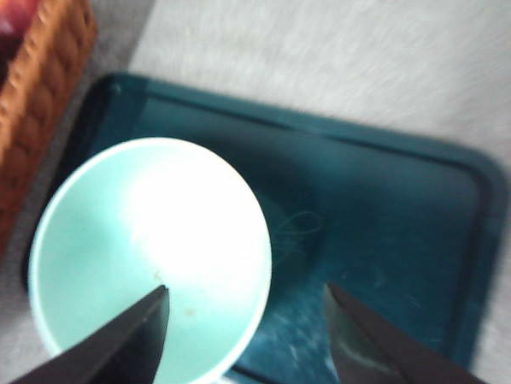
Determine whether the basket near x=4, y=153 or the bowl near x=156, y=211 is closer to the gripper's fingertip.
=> bowl
